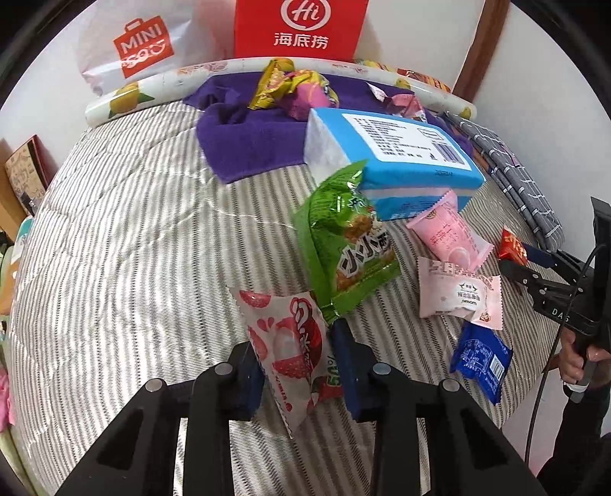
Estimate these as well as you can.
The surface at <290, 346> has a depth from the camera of 9.2 cm.
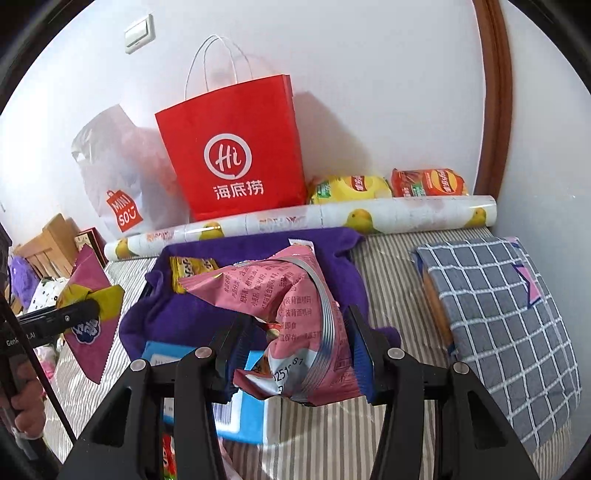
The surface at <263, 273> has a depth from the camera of 10.7 cm.
